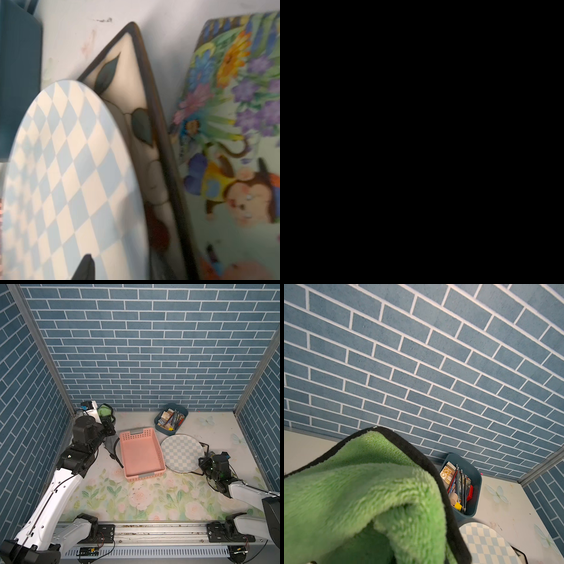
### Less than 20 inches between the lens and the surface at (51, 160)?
yes

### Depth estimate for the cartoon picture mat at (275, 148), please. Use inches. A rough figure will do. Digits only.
4

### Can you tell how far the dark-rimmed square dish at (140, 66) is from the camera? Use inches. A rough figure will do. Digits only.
5

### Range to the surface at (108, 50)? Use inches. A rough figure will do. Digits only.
6

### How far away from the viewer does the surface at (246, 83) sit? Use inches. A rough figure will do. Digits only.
5

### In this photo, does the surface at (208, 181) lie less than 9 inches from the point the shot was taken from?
yes

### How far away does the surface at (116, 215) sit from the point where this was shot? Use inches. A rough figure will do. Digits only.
4

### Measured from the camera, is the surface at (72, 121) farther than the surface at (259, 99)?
yes

